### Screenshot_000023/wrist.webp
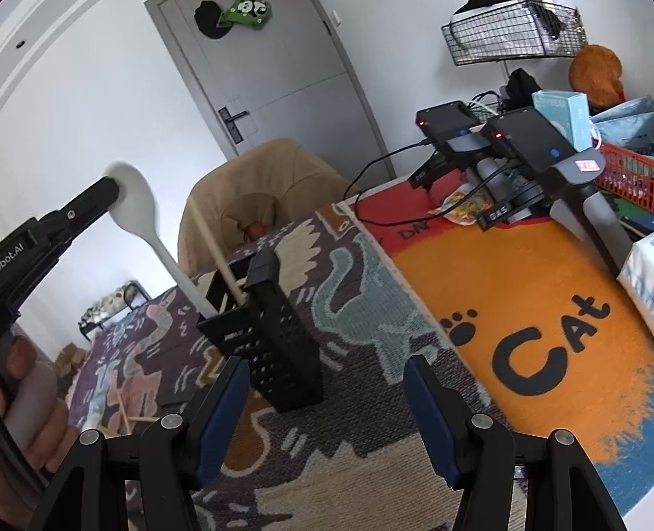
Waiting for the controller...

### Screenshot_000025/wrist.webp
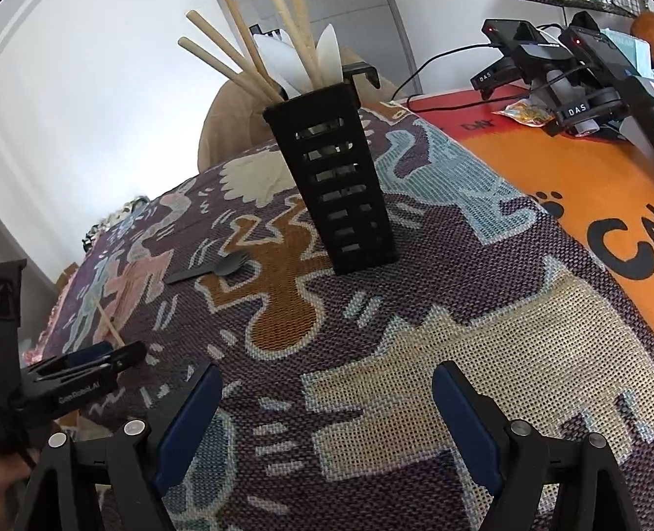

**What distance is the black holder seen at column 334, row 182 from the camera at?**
I'd estimate 0.158 meters.

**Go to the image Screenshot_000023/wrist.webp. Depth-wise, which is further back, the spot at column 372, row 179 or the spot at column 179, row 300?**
The more distant is the spot at column 372, row 179.

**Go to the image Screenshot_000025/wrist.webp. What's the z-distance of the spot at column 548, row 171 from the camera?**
It's about 0.216 meters away.

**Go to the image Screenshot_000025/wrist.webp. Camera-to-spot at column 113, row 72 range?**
Looks like 1.143 meters.

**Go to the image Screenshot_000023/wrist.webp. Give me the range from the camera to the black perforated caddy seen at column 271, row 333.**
It's roughly 0.195 meters from the lens.

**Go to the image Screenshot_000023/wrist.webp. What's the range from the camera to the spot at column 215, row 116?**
Approximately 1.423 meters.

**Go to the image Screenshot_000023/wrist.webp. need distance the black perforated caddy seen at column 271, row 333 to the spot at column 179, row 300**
0.413 meters or so.

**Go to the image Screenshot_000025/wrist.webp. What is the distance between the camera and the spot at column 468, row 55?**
About 0.827 meters from the camera.

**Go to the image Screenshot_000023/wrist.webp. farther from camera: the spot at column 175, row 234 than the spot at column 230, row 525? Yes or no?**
yes

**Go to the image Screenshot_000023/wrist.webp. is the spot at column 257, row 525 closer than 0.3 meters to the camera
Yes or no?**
yes

